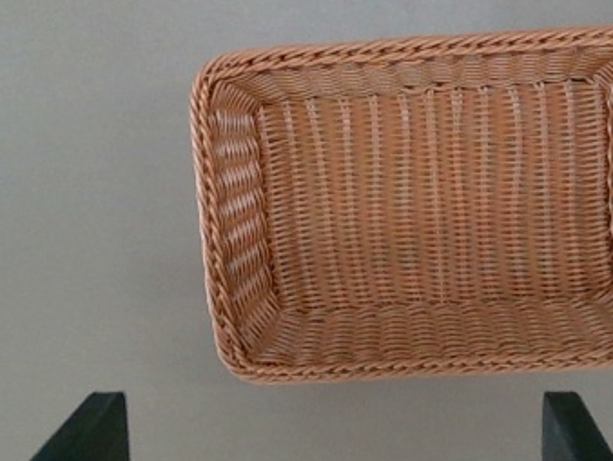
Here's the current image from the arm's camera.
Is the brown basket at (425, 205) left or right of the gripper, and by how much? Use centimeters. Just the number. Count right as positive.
4.4
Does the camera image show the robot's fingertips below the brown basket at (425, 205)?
yes
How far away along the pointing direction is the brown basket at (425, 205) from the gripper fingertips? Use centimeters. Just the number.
39.1
